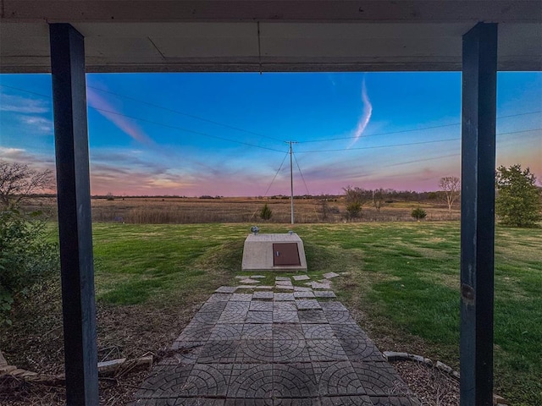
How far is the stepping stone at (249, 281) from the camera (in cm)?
419.9
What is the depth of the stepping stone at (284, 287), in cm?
389.5
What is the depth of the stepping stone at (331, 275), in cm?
449.6
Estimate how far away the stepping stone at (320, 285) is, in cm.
392.6
